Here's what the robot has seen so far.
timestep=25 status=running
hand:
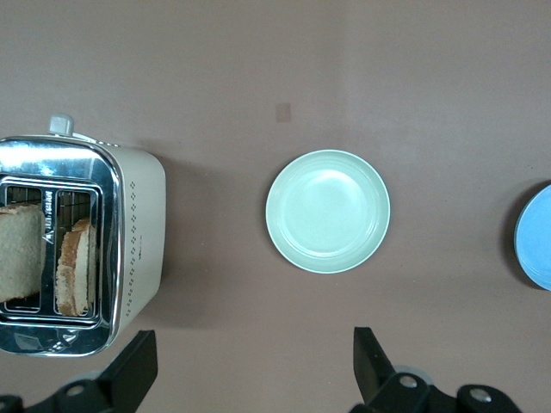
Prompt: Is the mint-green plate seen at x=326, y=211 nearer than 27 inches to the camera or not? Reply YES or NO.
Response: YES

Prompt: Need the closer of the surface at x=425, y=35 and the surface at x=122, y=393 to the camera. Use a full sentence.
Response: Of the surface at x=425, y=35 and the surface at x=122, y=393, the camera is closer to the surface at x=122, y=393.

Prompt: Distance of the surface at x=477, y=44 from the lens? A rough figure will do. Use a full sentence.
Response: Judging by eye, the surface at x=477, y=44 is 21 inches from the camera.

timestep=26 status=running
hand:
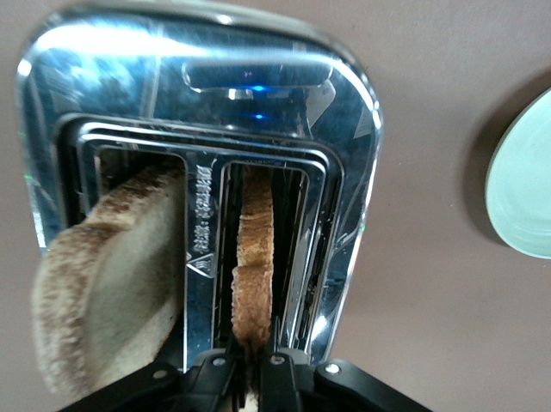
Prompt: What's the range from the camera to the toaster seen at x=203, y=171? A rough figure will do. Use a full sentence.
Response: Along the camera's viewing axis, the toaster seen at x=203, y=171 is 6 inches out.

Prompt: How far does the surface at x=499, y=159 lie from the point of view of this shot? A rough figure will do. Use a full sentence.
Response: From the lens, the surface at x=499, y=159 is about 12 inches away.

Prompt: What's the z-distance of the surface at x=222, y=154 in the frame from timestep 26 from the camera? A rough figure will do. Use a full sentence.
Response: Measured from the camera, the surface at x=222, y=154 in the frame from timestep 26 is 5 inches away.

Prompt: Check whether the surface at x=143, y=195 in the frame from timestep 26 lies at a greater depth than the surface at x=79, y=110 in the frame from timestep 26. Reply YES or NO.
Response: YES

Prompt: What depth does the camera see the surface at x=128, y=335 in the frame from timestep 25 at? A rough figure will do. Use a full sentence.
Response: The estimated depth of the surface at x=128, y=335 in the frame from timestep 25 from the camera is 22 inches.

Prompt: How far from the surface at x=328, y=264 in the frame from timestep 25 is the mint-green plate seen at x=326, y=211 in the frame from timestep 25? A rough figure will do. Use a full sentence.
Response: Going straight from the mint-green plate seen at x=326, y=211 in the frame from timestep 25 to the surface at x=328, y=264 in the frame from timestep 25 covers 3 inches.

